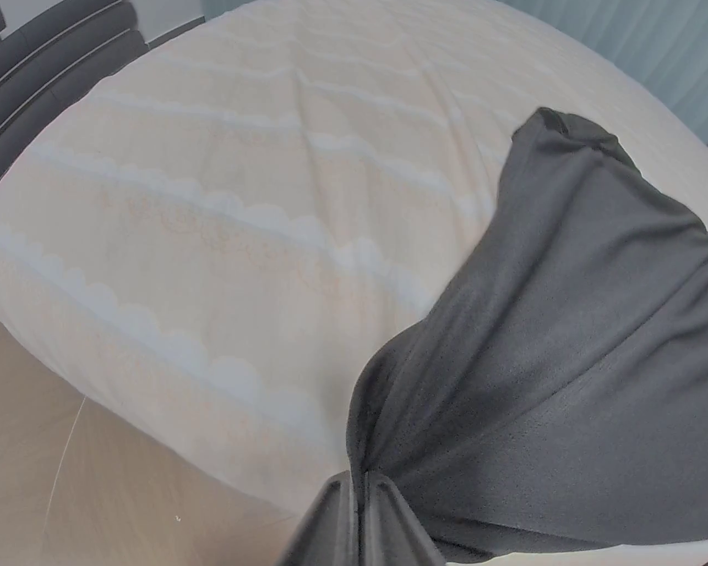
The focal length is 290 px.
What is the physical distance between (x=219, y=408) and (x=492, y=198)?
0.628 ft

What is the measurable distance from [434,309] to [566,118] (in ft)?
0.80

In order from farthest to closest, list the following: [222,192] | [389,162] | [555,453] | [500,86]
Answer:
[500,86]
[389,162]
[222,192]
[555,453]

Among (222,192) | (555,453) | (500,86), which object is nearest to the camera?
(555,453)

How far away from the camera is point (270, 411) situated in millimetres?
107

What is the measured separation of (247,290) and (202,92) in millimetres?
197

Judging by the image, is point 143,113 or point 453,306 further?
point 143,113

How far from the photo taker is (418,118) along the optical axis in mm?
205

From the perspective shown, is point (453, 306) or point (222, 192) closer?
point (453, 306)

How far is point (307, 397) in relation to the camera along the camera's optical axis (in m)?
0.11

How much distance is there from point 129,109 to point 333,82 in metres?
0.17

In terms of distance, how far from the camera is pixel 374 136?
186 millimetres

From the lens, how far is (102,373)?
0.11 meters

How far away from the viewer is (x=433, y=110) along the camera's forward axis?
0.700 ft

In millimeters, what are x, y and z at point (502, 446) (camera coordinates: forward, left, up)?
(103, -66, -69)

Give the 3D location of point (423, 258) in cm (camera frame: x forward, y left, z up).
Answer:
(14.4, -3.5, 1.3)

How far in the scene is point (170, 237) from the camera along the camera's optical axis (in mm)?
135

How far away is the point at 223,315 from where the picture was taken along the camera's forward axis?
0.393ft

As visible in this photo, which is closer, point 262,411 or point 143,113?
point 262,411

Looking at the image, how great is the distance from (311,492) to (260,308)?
0.279 ft

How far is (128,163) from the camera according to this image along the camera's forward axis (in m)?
0.16

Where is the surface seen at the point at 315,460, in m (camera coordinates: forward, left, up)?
(0.103, 0.016, -0.073)

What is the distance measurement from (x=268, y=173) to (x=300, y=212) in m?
0.04
